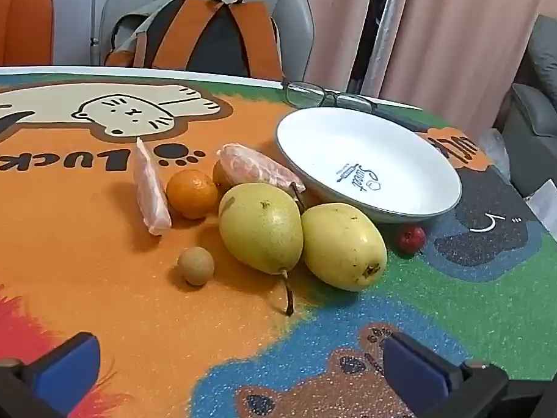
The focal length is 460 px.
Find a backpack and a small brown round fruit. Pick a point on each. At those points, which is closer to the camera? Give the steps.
Backpack: at (199, 36), depth ≈ 84.6 cm
Small brown round fruit: at (195, 265), depth ≈ 32.4 cm
Depths: 32.4 < 84.6
Closer: small brown round fruit
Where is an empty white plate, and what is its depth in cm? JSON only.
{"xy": [369, 163], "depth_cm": 50.9}
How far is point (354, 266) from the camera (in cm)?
31.7
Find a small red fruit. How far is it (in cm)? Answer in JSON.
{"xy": [411, 239], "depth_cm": 39.1}
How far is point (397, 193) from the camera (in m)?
0.471
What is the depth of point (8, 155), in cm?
42.4
